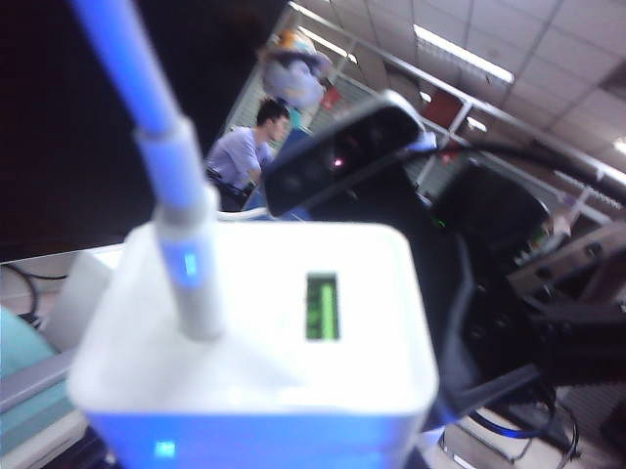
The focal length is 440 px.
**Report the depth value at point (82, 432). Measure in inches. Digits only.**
13.6

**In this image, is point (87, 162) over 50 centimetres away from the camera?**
nope

